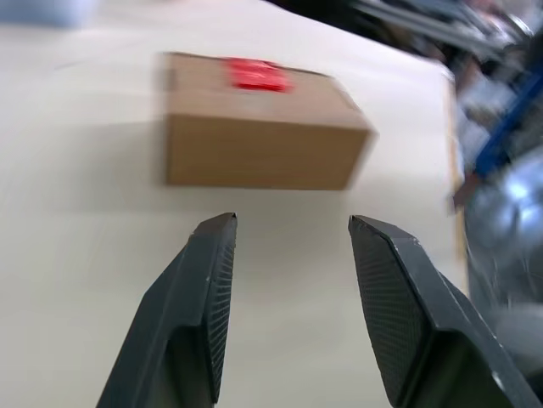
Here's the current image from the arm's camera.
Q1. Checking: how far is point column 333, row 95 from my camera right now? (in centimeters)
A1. Somewhere near 26.7 centimeters.

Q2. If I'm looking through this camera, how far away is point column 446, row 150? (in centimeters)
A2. Somewhere near 36.6 centimeters.

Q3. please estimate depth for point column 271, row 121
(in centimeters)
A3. 21.5 centimeters, roughly.

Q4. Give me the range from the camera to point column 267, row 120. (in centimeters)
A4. Its depth is about 21.5 centimeters.

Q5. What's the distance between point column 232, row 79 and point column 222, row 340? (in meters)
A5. Around 0.216 meters.

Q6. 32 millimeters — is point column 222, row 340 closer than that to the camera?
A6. no

